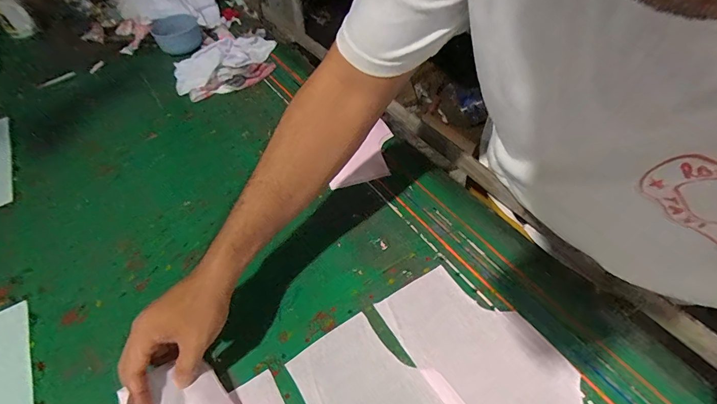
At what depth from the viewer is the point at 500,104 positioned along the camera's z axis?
37.2 centimetres

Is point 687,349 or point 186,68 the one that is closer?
point 687,349

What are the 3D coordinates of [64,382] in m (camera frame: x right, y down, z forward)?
(-0.340, 0.210, 0.429)

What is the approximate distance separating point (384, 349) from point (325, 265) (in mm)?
138

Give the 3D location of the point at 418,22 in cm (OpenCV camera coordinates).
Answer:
(5.0, -15.1, 32.0)

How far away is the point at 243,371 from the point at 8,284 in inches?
14.05

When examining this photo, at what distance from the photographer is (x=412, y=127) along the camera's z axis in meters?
0.69

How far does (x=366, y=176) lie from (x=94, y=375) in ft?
1.47

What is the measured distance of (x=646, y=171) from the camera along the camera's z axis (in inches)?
10.17

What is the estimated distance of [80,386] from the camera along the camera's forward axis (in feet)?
1.41

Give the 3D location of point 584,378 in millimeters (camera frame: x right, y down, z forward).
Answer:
(244, 191, 412)

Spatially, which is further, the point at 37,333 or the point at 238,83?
the point at 238,83

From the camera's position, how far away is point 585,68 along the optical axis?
250mm

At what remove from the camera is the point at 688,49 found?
192 millimetres

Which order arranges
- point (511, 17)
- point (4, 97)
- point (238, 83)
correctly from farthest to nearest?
1. point (4, 97)
2. point (238, 83)
3. point (511, 17)

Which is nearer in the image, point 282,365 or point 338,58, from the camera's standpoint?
point 338,58

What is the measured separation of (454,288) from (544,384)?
0.14 meters

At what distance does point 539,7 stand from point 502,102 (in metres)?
0.11

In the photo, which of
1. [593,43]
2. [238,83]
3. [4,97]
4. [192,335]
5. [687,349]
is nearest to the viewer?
[593,43]

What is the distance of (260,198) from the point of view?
1.272ft

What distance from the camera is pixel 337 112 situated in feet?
1.30

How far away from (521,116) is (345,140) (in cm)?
17.3

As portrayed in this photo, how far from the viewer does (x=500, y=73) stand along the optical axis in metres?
0.34
